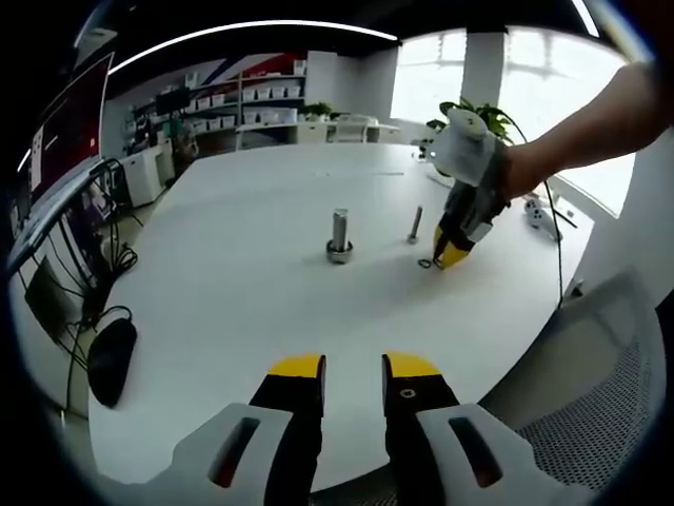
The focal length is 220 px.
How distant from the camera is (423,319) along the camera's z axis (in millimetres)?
228

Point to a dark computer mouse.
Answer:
(108, 359)

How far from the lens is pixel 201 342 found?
0.177 meters

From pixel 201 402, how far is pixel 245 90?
17.601ft

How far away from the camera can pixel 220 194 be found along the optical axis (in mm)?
463

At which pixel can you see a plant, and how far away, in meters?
(493, 120), 0.701 meters

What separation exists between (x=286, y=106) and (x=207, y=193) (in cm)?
474.2

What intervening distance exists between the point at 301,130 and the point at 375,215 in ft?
8.819

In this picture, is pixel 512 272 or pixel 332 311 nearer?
pixel 332 311

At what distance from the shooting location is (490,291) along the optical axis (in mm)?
269

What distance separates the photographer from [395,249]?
331mm

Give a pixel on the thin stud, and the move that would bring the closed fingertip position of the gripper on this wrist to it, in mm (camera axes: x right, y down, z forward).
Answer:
[415, 224], offset (104, -101, 210)

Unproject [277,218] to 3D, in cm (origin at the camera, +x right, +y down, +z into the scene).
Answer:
(-12.9, -6.7, 37.9)

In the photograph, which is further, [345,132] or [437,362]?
[345,132]

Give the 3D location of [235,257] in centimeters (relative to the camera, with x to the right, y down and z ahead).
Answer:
(-16.2, 0.2, 28.5)

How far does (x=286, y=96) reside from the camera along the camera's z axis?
3.808 meters

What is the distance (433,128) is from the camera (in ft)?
2.740

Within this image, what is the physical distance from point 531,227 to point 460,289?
454 millimetres

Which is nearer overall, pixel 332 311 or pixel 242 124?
pixel 332 311

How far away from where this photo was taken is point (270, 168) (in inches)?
25.09
